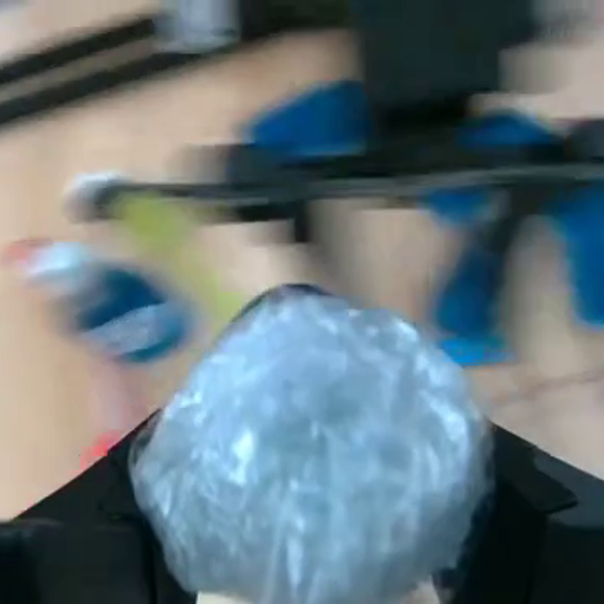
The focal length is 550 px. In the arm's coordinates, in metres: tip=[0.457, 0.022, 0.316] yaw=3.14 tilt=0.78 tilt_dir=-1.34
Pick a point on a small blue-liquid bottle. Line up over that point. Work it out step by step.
Small blue-liquid bottle: pixel (309, 445)
Spot straight below the gripper: (296, 401)
Offset right in the image ≈ 0.007 m
Offset up in the image ≈ -0.015 m
Image right, in the arm's axes = (cos(yaw), sin(yaw)) = (cos(3.14), sin(3.14)) = (-1.000, 0.002)
Image up, in the arm's axes = (-sin(yaw), cos(yaw)) = (-0.002, -1.000)
Move = offset right * image right + offset up * image up = 0.007 * (-1.000, 0.002) + (-0.015) * (-0.002, -1.000) = (-0.007, 0.015) m
Goal = tip + move = (0.457, 0.022) + (-0.007, 0.015) = (0.450, 0.037) m
Length of the move = sqrt((-0.007)^2 + 0.015^2) = 0.017 m
Lined up before moving (within 0.02 m)? 0.017 < 0.02, so yes
